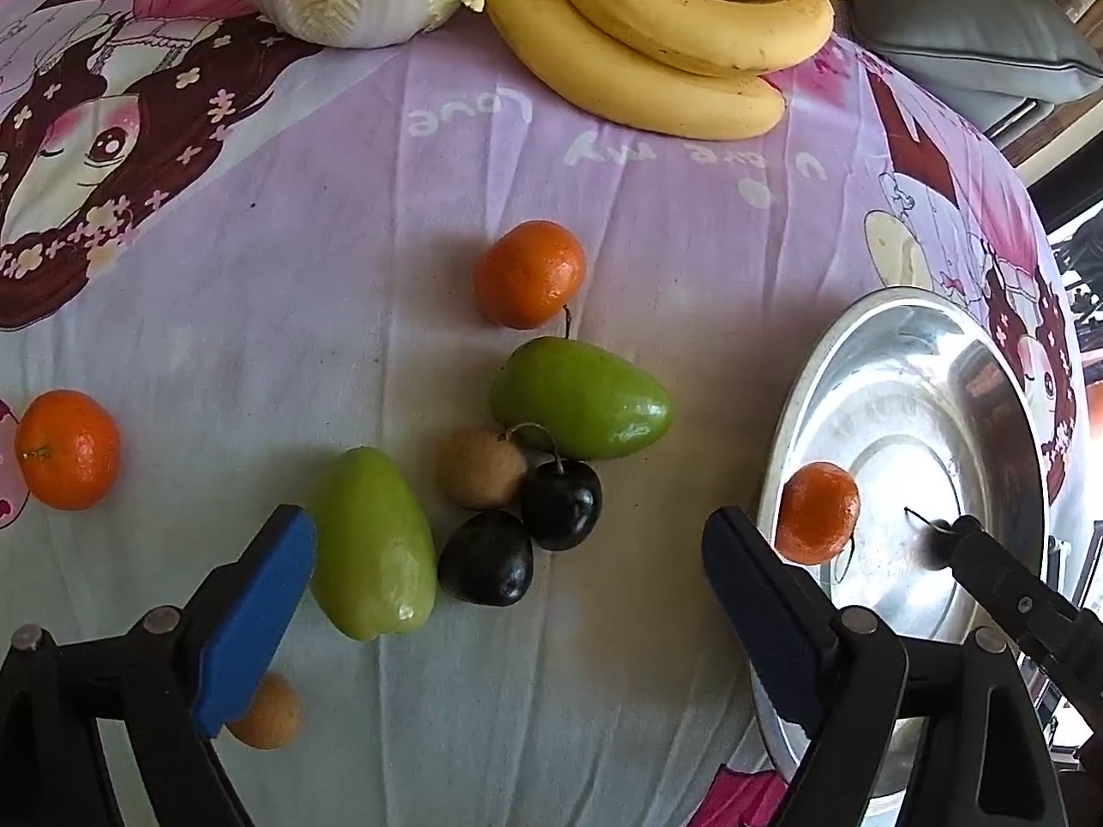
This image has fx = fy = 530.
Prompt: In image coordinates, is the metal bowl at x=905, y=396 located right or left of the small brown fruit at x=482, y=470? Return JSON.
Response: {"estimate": "right"}

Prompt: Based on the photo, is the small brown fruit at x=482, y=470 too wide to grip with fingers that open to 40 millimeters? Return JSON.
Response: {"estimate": false}

